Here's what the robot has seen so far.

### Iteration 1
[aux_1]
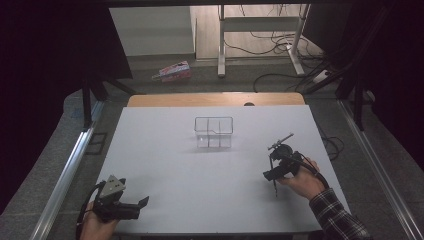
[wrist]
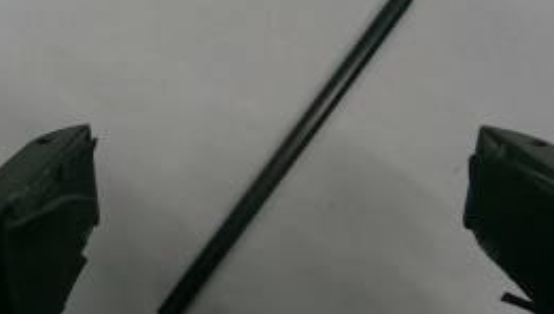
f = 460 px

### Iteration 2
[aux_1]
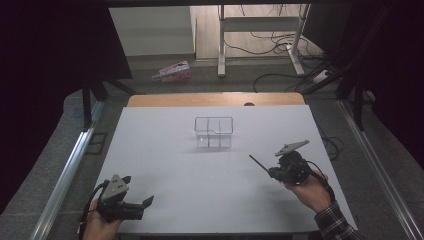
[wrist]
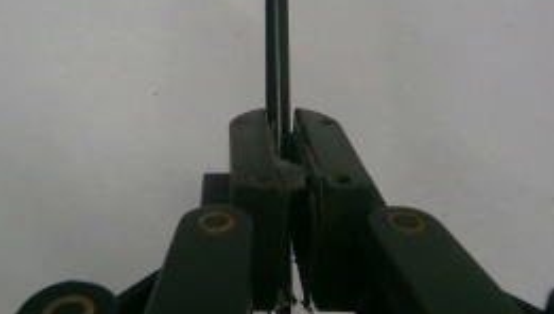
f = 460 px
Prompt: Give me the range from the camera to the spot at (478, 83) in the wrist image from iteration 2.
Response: The range from the camera to the spot at (478, 83) in the wrist image from iteration 2 is 17.7 cm.

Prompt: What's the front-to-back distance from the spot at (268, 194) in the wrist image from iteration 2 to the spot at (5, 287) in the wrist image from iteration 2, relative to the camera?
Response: The distance from the camera to the spot at (5, 287) in the wrist image from iteration 2 exceeds that to the spot at (268, 194) in the wrist image from iteration 2 by 8.6 cm.

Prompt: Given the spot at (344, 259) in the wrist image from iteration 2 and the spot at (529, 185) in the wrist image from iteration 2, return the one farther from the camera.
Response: Measured from the camera, the farther of the spot at (344, 259) in the wrist image from iteration 2 and the spot at (529, 185) in the wrist image from iteration 2 is the spot at (529, 185) in the wrist image from iteration 2.

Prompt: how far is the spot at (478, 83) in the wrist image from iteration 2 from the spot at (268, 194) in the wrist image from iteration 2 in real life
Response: From the spot at (268, 194) in the wrist image from iteration 2 to the spot at (478, 83) in the wrist image from iteration 2 it is 13.0 cm.

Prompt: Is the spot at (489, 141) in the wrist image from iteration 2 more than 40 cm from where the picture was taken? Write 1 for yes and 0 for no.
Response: 0

